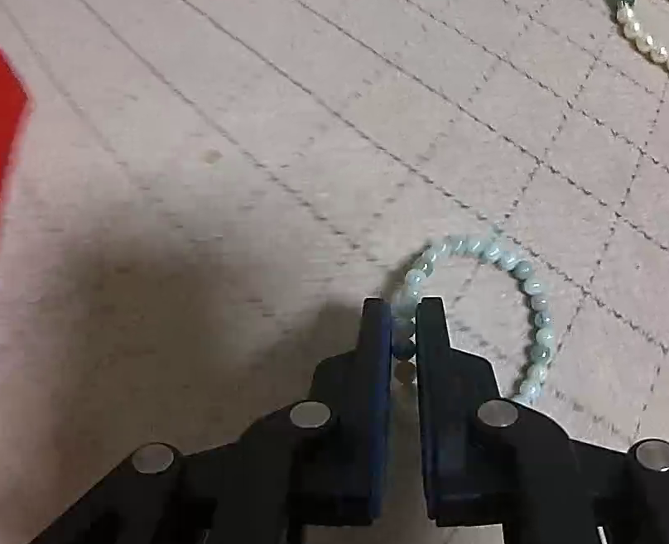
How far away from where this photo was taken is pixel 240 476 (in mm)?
72

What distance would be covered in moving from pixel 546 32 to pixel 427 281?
12.7 cm

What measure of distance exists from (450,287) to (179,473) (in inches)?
3.88

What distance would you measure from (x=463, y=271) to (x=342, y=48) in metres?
0.099

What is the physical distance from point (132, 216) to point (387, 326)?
0.096 m

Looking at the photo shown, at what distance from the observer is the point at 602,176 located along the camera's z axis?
161 mm

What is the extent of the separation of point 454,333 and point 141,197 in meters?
0.109

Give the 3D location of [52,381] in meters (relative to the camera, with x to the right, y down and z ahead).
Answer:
(-0.087, 0.037, 0.138)

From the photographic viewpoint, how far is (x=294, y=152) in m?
0.167

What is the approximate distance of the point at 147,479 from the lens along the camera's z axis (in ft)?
0.236

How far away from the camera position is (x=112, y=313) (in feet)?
0.482

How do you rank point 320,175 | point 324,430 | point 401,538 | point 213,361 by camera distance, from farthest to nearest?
point 320,175
point 213,361
point 401,538
point 324,430

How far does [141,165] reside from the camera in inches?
6.52

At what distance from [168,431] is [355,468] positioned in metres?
0.077

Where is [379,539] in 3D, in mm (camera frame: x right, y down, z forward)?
(9, 72, 122)

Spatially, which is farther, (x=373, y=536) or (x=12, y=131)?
(x=12, y=131)

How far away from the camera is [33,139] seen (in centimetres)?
17.1

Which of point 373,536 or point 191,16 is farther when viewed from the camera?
point 191,16

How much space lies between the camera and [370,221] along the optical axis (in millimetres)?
157

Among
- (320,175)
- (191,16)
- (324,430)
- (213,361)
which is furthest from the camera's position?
(191,16)

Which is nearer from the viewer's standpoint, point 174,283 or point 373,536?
point 373,536

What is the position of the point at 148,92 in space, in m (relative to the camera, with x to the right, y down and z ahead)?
(-0.073, -0.065, 0.178)

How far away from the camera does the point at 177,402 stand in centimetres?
13.7
